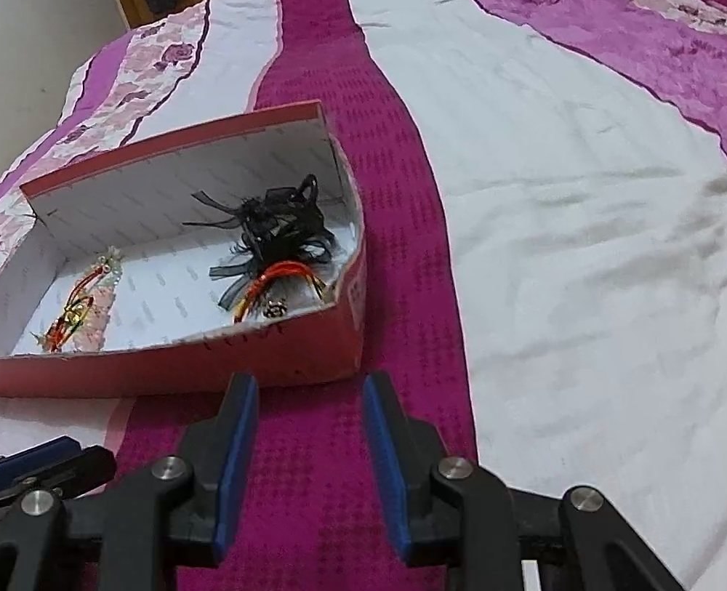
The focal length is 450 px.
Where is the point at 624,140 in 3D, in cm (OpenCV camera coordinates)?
(22.2, -12.3, 31.1)

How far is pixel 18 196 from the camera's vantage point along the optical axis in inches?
20.68

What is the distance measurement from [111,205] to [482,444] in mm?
318

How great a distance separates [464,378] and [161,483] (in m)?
0.151

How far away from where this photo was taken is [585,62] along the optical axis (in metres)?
0.457

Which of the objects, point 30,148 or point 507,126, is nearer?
point 507,126

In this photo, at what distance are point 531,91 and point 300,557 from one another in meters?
0.454

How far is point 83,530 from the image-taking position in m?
0.061

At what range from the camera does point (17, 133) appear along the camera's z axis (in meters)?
1.562

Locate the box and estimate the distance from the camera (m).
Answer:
(161, 370), 0.199 m

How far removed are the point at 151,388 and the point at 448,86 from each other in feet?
1.399

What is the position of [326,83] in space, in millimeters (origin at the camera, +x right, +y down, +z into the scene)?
(-44, -281, 543)

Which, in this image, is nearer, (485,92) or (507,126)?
(507,126)

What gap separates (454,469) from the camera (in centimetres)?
8.1

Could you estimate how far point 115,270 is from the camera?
30.9 centimetres

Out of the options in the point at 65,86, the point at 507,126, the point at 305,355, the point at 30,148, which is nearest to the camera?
the point at 305,355

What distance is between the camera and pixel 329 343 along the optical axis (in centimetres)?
19.8

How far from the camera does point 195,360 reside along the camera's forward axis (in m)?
0.195
